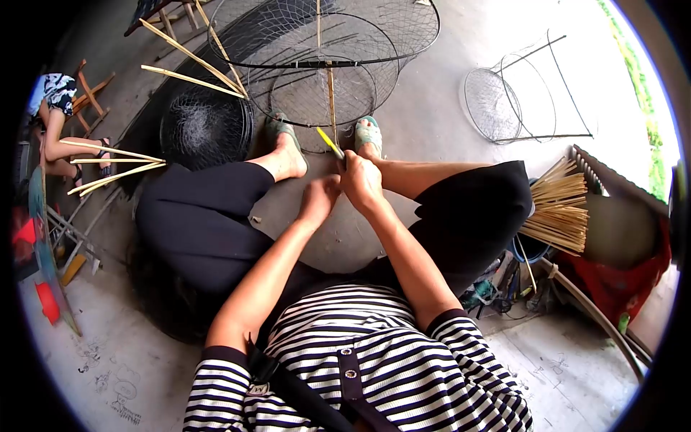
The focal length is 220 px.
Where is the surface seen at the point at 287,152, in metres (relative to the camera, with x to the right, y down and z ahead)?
(-0.159, -0.166, 0.557)

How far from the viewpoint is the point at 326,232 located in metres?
0.677

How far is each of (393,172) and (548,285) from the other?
101.8 cm

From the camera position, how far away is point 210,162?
54.8 centimetres

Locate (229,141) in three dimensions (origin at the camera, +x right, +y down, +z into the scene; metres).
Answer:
(-0.323, -0.203, 0.524)

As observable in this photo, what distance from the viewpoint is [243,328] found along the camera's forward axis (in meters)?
0.269

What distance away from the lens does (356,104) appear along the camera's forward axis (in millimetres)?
622

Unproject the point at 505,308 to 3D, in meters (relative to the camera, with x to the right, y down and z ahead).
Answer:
(0.686, 0.406, 0.720)

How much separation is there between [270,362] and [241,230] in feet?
0.783

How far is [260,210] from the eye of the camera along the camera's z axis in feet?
2.152

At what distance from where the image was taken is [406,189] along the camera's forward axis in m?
0.486

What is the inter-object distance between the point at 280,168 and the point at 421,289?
1.394 feet

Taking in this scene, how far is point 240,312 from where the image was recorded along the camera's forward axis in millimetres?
273

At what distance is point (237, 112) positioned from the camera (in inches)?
20.11

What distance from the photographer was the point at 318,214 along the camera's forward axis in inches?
14.93

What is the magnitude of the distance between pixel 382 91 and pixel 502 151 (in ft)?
1.806

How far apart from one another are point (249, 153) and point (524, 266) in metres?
1.217
